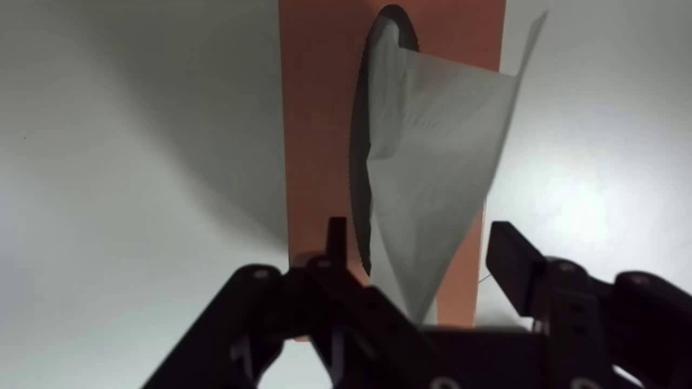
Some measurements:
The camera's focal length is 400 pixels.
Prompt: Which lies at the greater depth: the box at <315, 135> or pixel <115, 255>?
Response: Pixel <115, 255>.

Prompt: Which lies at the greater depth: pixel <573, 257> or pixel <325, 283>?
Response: Pixel <573, 257>.

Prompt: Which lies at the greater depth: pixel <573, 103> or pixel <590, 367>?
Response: Pixel <573, 103>.

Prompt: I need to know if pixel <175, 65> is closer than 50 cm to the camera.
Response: Yes.

